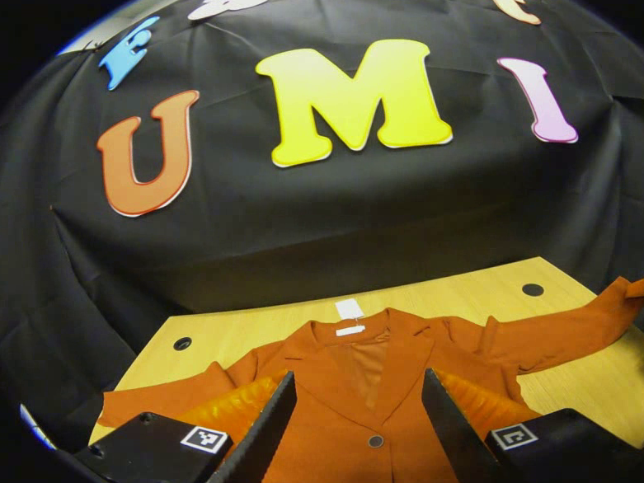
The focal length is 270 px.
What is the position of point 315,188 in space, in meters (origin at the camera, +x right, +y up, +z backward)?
(-0.014, 0.115, -0.492)

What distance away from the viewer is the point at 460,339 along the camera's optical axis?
35.3cm

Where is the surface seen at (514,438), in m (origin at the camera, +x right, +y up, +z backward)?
(0.057, -0.069, -0.042)

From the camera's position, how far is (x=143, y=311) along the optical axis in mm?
654

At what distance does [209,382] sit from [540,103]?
0.94 m

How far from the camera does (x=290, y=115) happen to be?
0.45 m

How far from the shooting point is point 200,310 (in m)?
0.65

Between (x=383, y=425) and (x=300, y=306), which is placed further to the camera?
(x=300, y=306)

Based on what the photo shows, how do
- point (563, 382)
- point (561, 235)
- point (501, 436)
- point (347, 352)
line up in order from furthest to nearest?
point (561, 235) > point (347, 352) > point (563, 382) > point (501, 436)

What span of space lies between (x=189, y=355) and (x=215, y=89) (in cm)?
66.1

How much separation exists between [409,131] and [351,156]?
0.407 feet

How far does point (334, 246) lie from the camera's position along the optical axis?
539mm

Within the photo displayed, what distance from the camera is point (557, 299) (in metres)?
0.36

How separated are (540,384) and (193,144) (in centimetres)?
76.9

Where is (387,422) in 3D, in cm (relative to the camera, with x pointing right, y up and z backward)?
(6.7, -23.5, -22.8)

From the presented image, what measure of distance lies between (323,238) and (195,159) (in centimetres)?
33.6

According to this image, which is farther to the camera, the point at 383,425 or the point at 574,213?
the point at 574,213

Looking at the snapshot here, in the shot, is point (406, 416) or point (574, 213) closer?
point (406, 416)

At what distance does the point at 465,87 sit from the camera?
39.6cm

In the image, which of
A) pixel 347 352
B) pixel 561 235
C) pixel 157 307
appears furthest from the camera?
pixel 157 307

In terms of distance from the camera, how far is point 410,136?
44.6 cm

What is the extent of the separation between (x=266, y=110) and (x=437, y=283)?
55.6 centimetres

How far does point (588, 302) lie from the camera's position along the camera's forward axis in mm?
313
